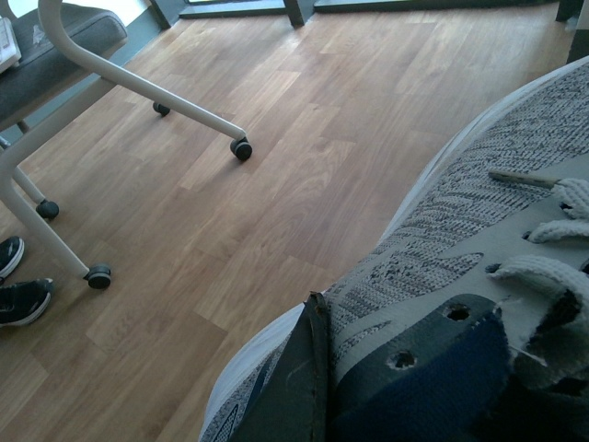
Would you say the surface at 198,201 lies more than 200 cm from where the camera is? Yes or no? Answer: no
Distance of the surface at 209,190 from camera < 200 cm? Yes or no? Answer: yes
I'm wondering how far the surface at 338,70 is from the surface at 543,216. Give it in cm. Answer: 114.6 cm
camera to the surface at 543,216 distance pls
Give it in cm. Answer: 9.0 cm
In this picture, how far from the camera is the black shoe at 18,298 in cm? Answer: 86.8 cm
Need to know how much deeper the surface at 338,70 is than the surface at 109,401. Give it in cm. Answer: 43.9 cm
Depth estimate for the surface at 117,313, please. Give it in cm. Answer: 81.9 cm
